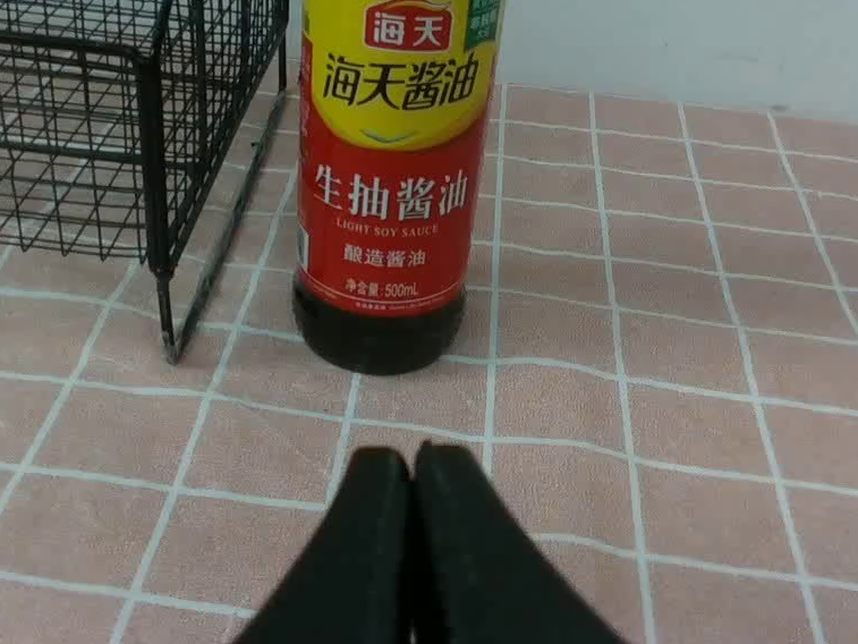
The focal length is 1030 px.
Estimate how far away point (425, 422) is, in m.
0.37
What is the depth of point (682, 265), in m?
0.46
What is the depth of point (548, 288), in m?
0.44
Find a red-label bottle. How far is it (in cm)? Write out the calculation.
Position in the image: (398, 146)
Opposite edges: (301, 98), (487, 104)
Span in pixels = sqrt((487 - 301)^2 + (104 - 98)^2) = 186 px
Actual span: about 6.0 cm
Distance = focal length * actual span / span in pixels = 1030 * 6.0 / 186 = 33.2 cm
